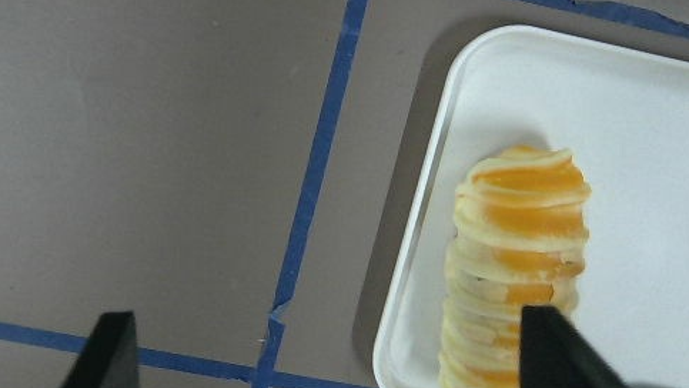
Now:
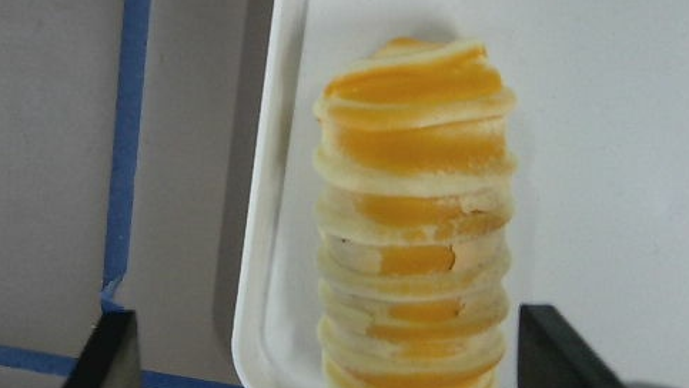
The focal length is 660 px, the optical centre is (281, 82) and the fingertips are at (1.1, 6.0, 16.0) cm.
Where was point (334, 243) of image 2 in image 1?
[470, 280]
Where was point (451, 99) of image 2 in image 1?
[560, 189]
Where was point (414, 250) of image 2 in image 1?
[529, 286]
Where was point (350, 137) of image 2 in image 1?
[494, 210]
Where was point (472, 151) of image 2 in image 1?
[570, 223]
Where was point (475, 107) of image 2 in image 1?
[574, 195]
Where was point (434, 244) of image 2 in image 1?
[543, 283]
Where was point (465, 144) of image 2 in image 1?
[566, 219]
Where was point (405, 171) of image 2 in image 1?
[531, 235]
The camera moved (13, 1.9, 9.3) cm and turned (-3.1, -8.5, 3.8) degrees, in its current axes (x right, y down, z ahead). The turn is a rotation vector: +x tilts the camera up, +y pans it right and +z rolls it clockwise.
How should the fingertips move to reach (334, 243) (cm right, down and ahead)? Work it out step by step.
Same point in image 1: (470, 280)
Lens distortion: small
With the camera's turn undone = (470, 280) rotated by (3.1, 8.5, -3.8) degrees = (590, 235)
Shift in x = 590 - 334 = 256 px
Pixels from centre = 590 - 281 = 309 px
Depth = (focal length × move right - pixels from centre × move ahead) / shift = (660 × 13 - 309 × 9.3) / 256 = (8580 - 2873.7) / 256 = 5706.3 / 256 = 22.3 cm
Right of the camera = (x - centre x) × depth / focal length = (334 - 281) × 22.3 / 660 = 1.8 cm
Down from the camera = (y - centre y) × depth / focal length = (243 - 82) × 22.3 / 660 = 5.4 cm
Offset = (right, down, depth) - fingertips = (1.8, 5.4, 22.3) - (1.1, 6.0, 16.0) = (0.7, -0.6, 6.3) cm
Between the fingers? no
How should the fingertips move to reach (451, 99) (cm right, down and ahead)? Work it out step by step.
Same point in image 1: (560, 189)
Lens distortion: small
With the camera's turn undone = (560, 189) rotated by (3.1, 8.5, -3.8) degrees = (688, 136)
Shift in x = 688 - 451 = 237 px
Pixels from centre = 688 - 281 = 407 px
Depth = (focal length × move right - pixels from centre × move ahead) / shift = (660 × 13 - 407 × 9.3) / 237 = (8580 - 3785.1) / 237 = 4794.9 / 237 = 20.2 cm
Right of the camera = (x - centre x) × depth / focal length = (451 - 281) × 20.2 / 660 = 5.2 cm
Down from the camera = (y - centre y) × depth / focal length = (99 - 82) × 20.2 / 660 = 0.5 cm
Offset = (right, down, depth) - fingertips = (5.2, 0.5, 20.2) - (1.1, 6.0, 16.0) = (4.1, -5.5, 4.2) cm
Between the fingers? no
